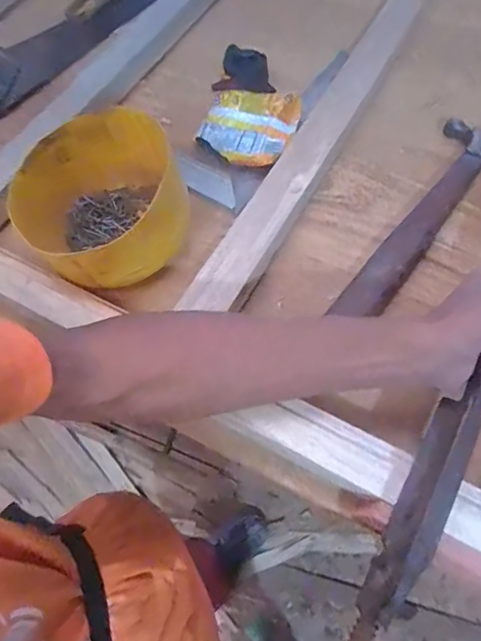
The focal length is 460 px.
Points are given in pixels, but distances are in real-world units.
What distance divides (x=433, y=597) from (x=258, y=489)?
52.8 centimetres

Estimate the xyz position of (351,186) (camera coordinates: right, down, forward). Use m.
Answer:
(0.125, -0.151, 0.499)

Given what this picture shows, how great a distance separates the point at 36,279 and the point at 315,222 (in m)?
0.29

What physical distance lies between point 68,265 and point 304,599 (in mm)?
1192

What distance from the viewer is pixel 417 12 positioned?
58.5 cm

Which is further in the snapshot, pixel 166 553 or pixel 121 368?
pixel 166 553

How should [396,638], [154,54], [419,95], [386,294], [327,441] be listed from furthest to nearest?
1. [396,638]
2. [154,54]
3. [419,95]
4. [386,294]
5. [327,441]

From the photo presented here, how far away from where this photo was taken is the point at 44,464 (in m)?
1.53

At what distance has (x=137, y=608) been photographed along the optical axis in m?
0.43

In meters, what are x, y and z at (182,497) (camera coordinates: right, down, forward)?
(-0.171, 0.524, 1.441)

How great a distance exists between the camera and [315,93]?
0.54m

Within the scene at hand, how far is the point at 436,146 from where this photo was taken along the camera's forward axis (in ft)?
1.67

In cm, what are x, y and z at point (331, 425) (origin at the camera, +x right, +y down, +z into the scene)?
(7.2, 8.2, 36.5)

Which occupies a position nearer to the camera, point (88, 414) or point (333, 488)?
point (88, 414)

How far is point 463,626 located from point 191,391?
1.26 metres

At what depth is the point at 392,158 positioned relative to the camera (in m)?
0.50

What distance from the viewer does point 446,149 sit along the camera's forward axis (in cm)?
50.6

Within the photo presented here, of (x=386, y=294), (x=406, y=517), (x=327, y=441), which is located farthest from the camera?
(x=386, y=294)

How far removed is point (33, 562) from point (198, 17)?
678mm

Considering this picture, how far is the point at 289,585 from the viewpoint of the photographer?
1.29 m

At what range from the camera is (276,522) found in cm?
136.2

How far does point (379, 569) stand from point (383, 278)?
0.24 meters

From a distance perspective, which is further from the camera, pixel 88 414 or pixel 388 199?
pixel 388 199
